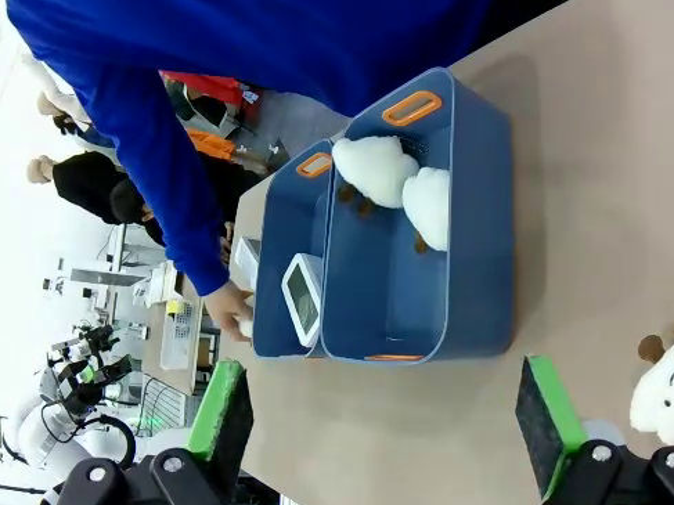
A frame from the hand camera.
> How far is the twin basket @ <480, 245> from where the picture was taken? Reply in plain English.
From where the picture was taken, the twin basket @ <480, 245> is about 415 mm away.
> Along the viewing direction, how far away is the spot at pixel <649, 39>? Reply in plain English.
The spot at pixel <649, 39> lies at roughly 348 mm from the camera.
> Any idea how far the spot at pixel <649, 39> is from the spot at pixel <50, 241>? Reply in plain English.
Measured in 3D, the distance from the spot at pixel <649, 39> to the spot at pixel <50, 241> is 3736 mm.
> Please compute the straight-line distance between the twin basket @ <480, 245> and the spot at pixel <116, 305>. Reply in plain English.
The estimated distance from the spot at pixel <116, 305> to the twin basket @ <480, 245> is 3285 mm.
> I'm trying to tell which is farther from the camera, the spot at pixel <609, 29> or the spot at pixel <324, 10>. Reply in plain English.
For the spot at pixel <609, 29> versus the spot at pixel <324, 10>, the deeper object is the spot at pixel <324, 10>.
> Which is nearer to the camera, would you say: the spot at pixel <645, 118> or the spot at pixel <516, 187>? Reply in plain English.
In the depth comparison of the spot at pixel <645, 118> and the spot at pixel <516, 187>, the closer one is the spot at pixel <645, 118>.
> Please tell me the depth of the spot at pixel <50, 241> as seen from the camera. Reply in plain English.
Measured from the camera, the spot at pixel <50, 241> is 3244 mm away.
